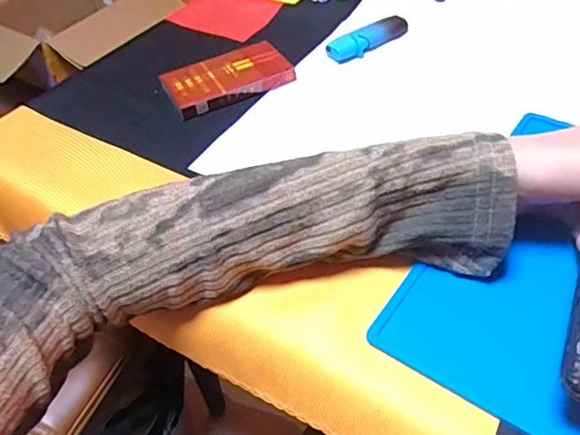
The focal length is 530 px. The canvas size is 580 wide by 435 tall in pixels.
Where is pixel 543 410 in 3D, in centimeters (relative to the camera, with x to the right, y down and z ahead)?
(11.5, 8.8, 24.2)

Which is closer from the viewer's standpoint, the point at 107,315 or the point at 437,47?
the point at 107,315

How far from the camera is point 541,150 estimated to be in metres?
0.268

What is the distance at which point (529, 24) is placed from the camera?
49.5 cm

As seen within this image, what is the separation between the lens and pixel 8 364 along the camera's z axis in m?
0.225

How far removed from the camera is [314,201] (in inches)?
10.91

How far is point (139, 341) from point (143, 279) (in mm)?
421

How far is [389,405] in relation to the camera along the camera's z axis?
0.842ft

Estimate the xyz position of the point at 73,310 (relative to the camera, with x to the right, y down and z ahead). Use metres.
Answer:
(-0.108, 0.046, 0.265)

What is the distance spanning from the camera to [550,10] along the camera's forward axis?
50.4 cm

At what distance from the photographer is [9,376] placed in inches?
8.77

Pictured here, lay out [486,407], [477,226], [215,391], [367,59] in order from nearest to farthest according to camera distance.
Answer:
1. [486,407]
2. [477,226]
3. [367,59]
4. [215,391]

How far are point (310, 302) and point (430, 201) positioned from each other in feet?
0.276

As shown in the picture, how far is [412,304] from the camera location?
11.30 inches

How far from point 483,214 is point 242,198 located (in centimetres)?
12.3

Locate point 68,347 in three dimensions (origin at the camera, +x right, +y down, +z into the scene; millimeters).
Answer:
(-109, 64, 262)

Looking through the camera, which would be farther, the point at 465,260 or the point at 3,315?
the point at 465,260

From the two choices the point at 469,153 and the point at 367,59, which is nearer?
the point at 469,153

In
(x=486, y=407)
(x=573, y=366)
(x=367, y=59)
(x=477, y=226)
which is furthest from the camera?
(x=367, y=59)

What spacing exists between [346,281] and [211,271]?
76 mm

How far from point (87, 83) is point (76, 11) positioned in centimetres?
87.8

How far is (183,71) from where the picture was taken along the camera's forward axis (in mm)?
452

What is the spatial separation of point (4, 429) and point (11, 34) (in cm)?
109.0
